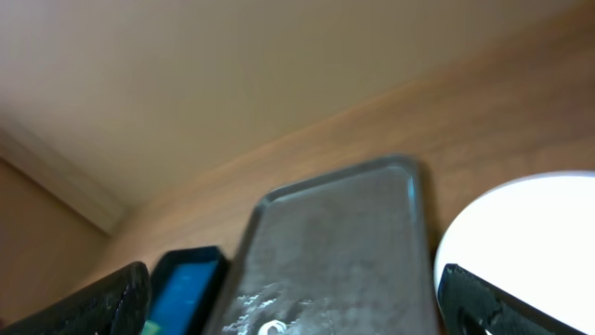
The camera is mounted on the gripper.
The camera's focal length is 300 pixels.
Q: Kindly provide the distance between the tray near (344,232) and the plate near (530,223). (Unit: centimeters) Round it. Return JSON.
A: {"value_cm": 21}
Q: Which is nearer to the camera, would you say: the plate near (530,223) or the tray near (344,232)? Return JSON.
A: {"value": "plate"}
Q: What's the camera's distance to the spot at (492,63), in centimeters? Round it. Return JSON.
A: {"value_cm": 49}
